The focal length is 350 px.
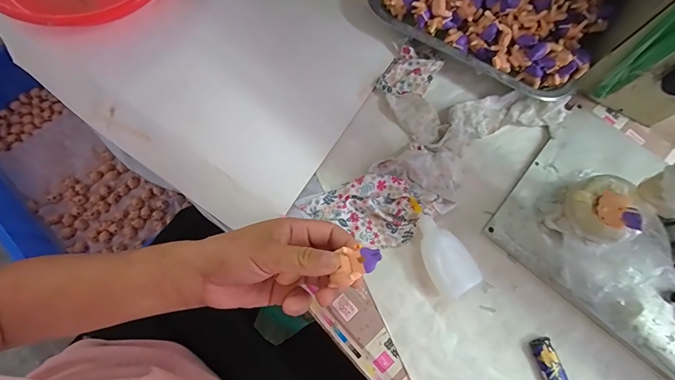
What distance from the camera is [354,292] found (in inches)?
13.83

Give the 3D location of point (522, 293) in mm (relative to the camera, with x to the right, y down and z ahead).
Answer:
(189, 105, 357)

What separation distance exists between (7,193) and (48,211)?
0.134 meters

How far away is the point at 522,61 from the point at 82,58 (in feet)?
1.729

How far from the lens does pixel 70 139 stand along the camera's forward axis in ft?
2.958

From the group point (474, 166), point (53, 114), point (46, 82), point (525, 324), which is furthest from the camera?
point (53, 114)

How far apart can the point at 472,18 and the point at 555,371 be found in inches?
14.59

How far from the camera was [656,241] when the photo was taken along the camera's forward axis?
34.6 centimetres

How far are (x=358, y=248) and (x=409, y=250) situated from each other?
4.19 inches

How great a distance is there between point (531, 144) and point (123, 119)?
0.466m

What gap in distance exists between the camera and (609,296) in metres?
0.340

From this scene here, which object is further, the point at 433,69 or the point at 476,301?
the point at 433,69

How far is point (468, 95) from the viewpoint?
1.373ft

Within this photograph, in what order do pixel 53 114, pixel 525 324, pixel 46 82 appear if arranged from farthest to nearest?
pixel 53 114, pixel 46 82, pixel 525 324

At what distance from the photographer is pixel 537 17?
372mm

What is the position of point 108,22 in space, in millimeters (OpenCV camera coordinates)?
(-267, -196, 408)

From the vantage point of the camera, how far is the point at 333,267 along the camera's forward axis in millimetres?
268

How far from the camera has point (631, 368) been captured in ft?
1.128

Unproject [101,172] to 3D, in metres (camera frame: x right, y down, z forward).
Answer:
(-0.602, -0.044, 0.889)

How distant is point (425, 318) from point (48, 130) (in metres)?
1.061

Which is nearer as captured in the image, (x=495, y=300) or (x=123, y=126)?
(x=495, y=300)

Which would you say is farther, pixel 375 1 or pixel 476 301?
pixel 375 1

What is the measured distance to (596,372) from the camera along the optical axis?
0.343m
